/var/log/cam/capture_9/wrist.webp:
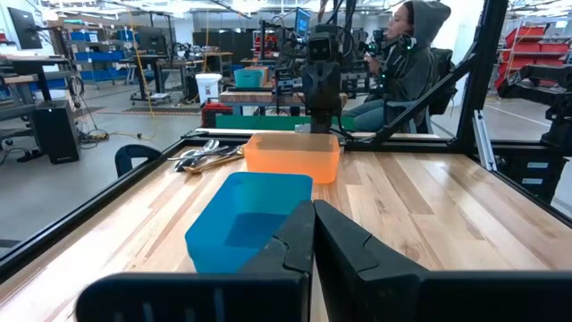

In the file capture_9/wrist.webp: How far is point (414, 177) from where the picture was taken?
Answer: 23.5 inches
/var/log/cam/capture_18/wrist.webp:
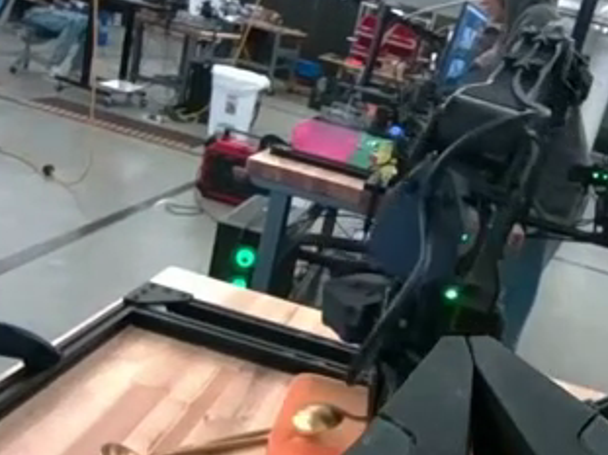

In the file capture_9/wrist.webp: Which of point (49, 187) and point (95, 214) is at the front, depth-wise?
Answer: Point (95, 214)
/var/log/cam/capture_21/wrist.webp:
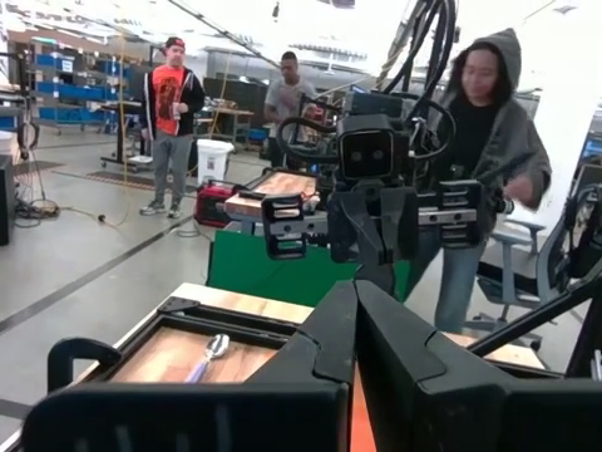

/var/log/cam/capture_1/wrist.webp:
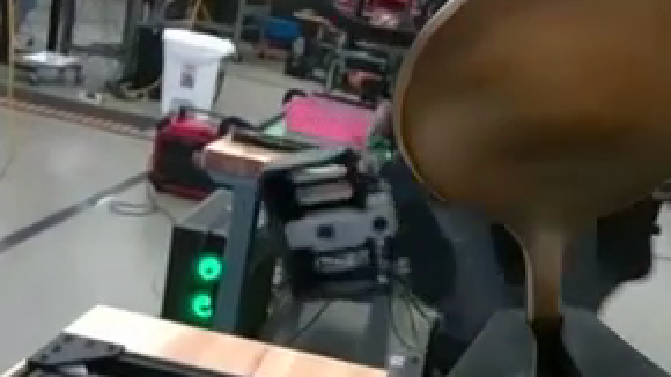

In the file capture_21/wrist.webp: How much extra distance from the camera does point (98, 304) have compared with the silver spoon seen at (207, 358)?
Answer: 71.7 inches
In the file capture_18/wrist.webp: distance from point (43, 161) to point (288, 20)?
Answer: 89.2 inches
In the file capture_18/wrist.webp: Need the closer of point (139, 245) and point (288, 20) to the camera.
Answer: Point (139, 245)
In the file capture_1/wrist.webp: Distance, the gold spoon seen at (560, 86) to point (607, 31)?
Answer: 0.3 inches
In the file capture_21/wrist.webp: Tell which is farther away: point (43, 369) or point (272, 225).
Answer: Point (43, 369)
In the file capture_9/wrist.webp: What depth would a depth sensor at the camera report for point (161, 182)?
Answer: 22.7 inches
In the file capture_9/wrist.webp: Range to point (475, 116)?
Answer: 27.0 inches
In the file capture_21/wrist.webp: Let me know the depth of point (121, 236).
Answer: 141.4 inches
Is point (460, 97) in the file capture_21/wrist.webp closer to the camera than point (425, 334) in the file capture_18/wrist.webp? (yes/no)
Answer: No
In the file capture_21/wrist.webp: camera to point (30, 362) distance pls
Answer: 75.2 inches
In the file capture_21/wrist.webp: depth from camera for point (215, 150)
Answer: 195.3 inches
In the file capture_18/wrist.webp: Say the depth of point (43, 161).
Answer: 170.4 inches
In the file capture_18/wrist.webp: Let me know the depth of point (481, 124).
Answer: 18.4 inches
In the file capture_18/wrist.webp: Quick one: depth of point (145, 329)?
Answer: 30.2 inches
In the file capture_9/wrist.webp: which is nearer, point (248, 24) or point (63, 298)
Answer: Point (63, 298)
